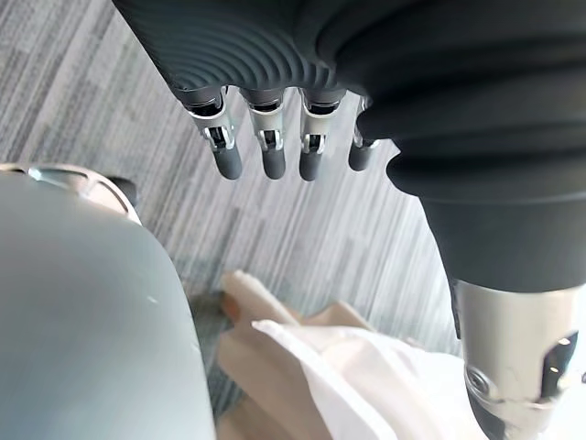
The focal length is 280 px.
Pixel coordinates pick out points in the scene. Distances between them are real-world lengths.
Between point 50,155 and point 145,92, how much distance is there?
0.188 meters

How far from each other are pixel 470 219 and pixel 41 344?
12.7 centimetres

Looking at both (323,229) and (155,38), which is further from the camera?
(323,229)

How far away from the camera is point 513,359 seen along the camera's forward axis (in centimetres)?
6.8

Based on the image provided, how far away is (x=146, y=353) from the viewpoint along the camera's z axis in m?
0.107

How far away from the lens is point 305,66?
0.256 ft

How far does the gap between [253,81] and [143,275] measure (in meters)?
0.113

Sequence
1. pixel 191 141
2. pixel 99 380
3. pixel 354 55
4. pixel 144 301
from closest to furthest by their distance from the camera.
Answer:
1. pixel 354 55
2. pixel 99 380
3. pixel 144 301
4. pixel 191 141

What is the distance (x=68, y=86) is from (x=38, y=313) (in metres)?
0.534

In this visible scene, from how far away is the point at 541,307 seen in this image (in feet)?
0.199

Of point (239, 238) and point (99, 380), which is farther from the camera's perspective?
point (239, 238)

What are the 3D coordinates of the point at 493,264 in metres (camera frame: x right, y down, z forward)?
(0.043, 0.008, 0.061)

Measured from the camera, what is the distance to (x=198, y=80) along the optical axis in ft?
0.296

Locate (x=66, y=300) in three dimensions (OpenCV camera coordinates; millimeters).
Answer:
(-89, 27, 105)

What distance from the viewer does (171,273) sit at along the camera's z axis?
16.9 cm

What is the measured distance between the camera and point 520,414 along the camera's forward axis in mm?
72

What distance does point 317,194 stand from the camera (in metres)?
0.730

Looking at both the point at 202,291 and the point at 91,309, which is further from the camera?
the point at 202,291

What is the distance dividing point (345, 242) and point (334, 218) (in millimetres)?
78

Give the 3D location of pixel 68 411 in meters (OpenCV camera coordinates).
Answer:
(-0.065, 0.051, 0.076)

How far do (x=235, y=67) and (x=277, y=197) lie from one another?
0.587 metres

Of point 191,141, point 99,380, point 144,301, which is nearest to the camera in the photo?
point 99,380

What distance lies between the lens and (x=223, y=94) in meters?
0.122
